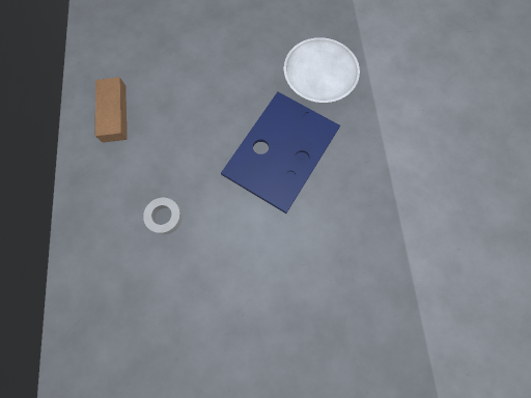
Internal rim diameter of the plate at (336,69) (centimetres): 13.1 cm
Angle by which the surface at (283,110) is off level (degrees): 0°
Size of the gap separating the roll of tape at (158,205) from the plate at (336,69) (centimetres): 28.7 cm
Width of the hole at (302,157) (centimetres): 2.6 cm
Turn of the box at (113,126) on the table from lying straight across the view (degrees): 82°
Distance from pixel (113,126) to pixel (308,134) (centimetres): 33.5 cm
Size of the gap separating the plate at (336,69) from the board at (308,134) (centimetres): 1.1 cm
